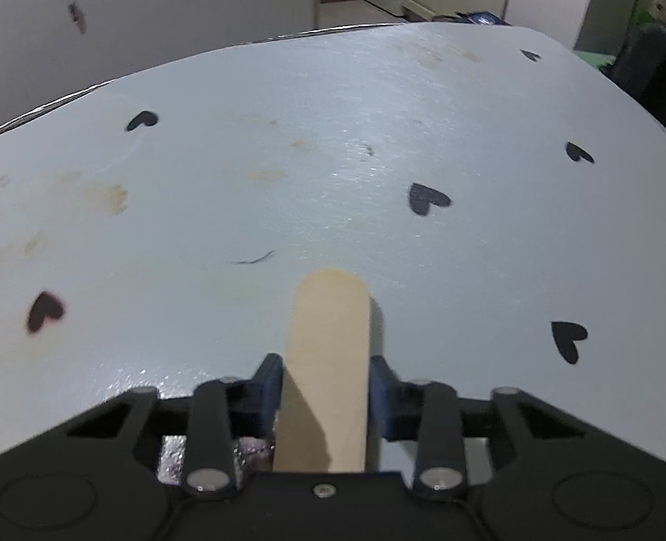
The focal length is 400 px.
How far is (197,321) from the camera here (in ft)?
0.579

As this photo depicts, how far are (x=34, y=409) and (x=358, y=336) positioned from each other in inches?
6.29

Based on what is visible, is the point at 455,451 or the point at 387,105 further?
the point at 387,105

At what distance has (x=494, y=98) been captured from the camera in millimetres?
299

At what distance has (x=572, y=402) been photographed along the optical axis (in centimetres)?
15.6

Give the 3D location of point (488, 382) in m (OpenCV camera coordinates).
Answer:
(0.070, 0.050, 0.163)

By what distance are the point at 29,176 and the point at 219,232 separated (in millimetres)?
184

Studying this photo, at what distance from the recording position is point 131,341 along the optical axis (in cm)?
16.9

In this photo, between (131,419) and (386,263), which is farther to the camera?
(386,263)

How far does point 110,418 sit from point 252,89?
27.9cm

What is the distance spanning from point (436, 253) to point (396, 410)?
0.396 ft

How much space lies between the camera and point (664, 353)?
0.167m

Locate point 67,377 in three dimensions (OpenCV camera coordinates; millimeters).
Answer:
(-128, 52, 155)

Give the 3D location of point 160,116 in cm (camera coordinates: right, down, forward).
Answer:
(-13.3, -11.9, 27.0)

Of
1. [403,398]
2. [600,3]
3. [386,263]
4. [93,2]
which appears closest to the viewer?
[403,398]

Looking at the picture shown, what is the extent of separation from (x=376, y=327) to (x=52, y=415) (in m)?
0.162

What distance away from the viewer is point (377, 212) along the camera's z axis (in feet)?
0.713

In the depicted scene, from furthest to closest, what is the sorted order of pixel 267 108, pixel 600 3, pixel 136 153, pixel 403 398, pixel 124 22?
pixel 600 3, pixel 124 22, pixel 267 108, pixel 136 153, pixel 403 398

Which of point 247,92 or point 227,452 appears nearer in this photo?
point 227,452

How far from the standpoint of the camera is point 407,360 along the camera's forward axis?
6.66 inches

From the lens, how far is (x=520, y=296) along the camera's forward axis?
189 mm

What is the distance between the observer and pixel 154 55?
782 millimetres

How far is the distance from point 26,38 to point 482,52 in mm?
930
